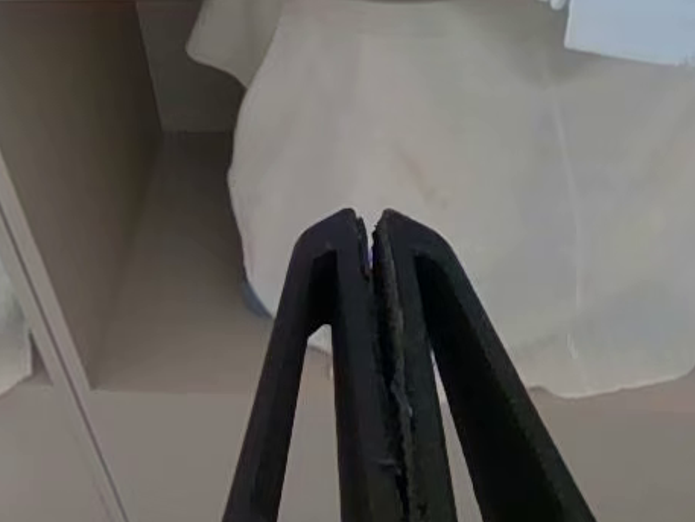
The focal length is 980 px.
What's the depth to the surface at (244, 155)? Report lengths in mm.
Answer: Somewhere near 753 mm.
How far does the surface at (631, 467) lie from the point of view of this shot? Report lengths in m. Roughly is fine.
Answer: About 0.89 m from the camera.
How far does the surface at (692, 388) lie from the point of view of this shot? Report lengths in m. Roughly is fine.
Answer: It's roughly 0.84 m from the lens.
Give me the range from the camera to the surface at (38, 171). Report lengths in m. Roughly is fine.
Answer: I'd estimate 0.71 m.
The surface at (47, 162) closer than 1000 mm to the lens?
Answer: Yes.
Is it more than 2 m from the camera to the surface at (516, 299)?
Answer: No.
